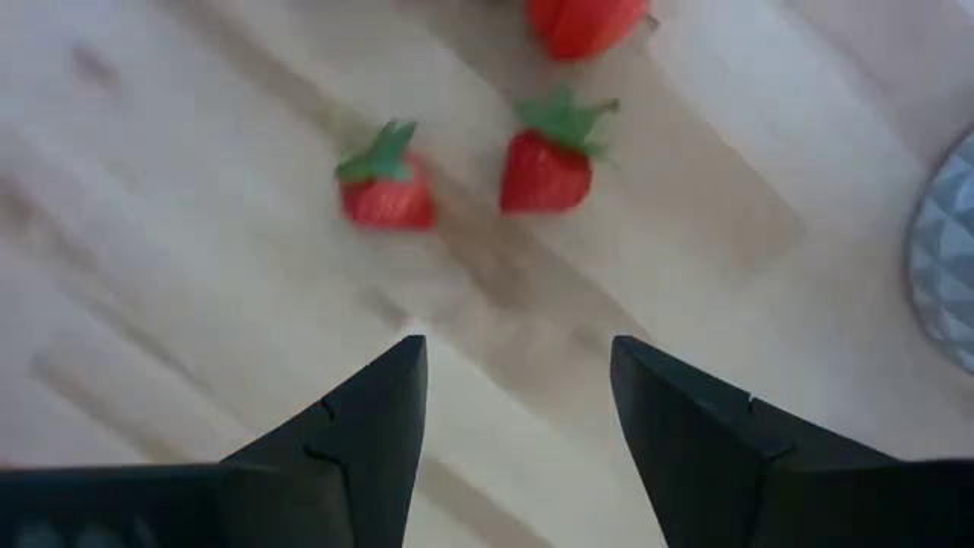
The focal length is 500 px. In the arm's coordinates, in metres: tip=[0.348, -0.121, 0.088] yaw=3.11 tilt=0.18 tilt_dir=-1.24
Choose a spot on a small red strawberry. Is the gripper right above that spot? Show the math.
Small red strawberry: pixel (387, 203)
Going straight down, the gripper lands at: (525, 272)
Gap right in the picture ≈ -0.048 m
Gap up in the picture ≈ 0.029 m
Picture right, in the arm's axes = (cos(yaw), sin(yaw)) = (cos(3.11), sin(3.11)) = (-1.000, 0.032)
Picture up, in the arm's axes = (-sin(yaw), cos(yaw)) = (-0.032, -1.000)
Move = gap right × picture right + gap up × picture up = -0.048 × (-1.000, 0.032) + 0.029 × (-0.032, -1.000) = (0.047, -0.031) m
New position = tip + move = (0.348, -0.121) + (0.047, -0.031) = (0.395, -0.152) m
Length of the move = √(0.047² + (-0.031)²) = 0.056 m
Lined up (within 0.02 m)? 0.056 ≥ 0.02, so no
